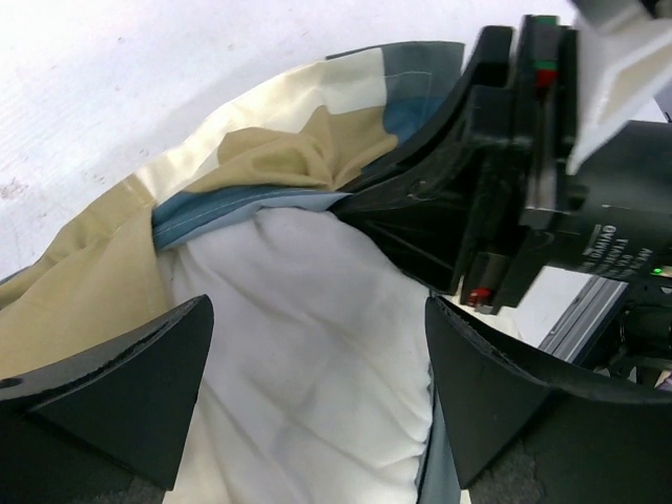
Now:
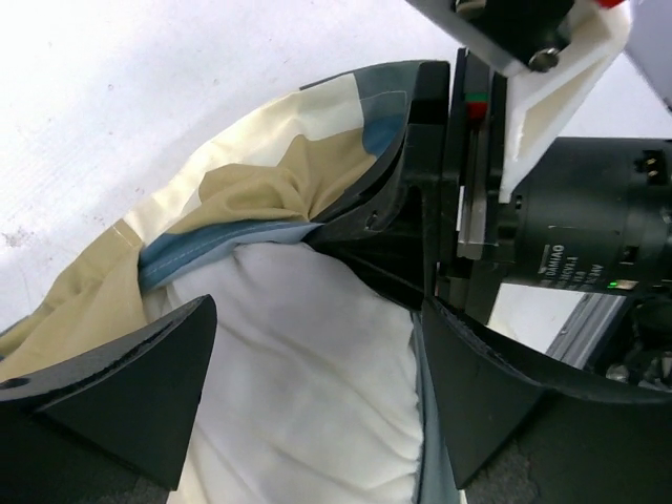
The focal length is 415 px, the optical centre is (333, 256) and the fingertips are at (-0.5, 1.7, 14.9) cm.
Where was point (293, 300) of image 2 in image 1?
[316, 269]
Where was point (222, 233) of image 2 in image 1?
[243, 195]
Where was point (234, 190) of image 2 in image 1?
[259, 152]
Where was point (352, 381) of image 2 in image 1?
[369, 357]
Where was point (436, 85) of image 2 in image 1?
[501, 50]
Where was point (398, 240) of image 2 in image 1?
[435, 215]
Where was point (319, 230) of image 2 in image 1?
[347, 200]
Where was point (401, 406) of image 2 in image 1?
[415, 387]
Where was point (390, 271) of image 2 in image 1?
[419, 246]
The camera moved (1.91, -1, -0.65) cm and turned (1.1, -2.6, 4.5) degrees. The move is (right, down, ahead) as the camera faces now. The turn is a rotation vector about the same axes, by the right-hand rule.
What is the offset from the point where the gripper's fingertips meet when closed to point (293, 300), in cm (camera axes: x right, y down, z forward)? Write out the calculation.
Match in image 1: (316, 269)
Lens distortion: small
Corrected for the turn = (316, 269) rotated by (-1.1, 2.6, -4.5) degrees = (336, 278)
Shift in x = 336 - 293 = 43 px
Pixels from centre = 336 - 333 = 3 px
Depth = (focal length * move right - pixels from centre * move ahead) / shift = (415 * 1.91 - 3 * (-0.65)) / 43 = (792.65 - (-1.95)) / 43 = 794.6 / 43 = 18.5 cm
Right of the camera = (x - centre x) * depth / focal length = (293 - 333) * 18.5 / 415 = -1.8 cm
Down from the camera = (y - centre y) * depth / focal length = (300 - 256) * 18.5 / 415 = 2.0 cm
From the fingertips = (right, down, depth) - fingertips = (-1.8, 2.0, 18.5) - (-0.5, 1.7, 14.9) = (-1.3, 0.3, 3.6) cm
Between the fingers? no
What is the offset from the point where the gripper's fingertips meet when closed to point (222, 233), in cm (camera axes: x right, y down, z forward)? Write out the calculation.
Match in image 1: (243, 195)
Lens distortion: small
Corrected for the turn = (243, 195) rotated by (-1.1, 2.6, -4.5) degrees = (259, 210)
Shift in x = 259 - 222 = 37 px
Pixels from centre = 259 - 333 = -74 px
Depth = (focal length * move right - pixels from centre * move ahead) / shift = (415 * 1.91 - (-74) * (-0.65)) / 37 = (792.65 - 48.1) / 37 = 744.55 / 37 = 20.1 cm
Right of the camera = (x - centre x) * depth / focal length = (222 - 333) * 20.1 / 415 = -5.4 cm
Down from the camera = (y - centre y) * depth / focal length = (233 - 256) * 20.1 / 415 = -1.1 cm
From the fingertips = (right, down, depth) - fingertips = (-5.4, -1.1, 20.1) - (-0.5, 1.7, 14.9) = (-4.9, -2.8, 5.2) cm
Between the fingers? no
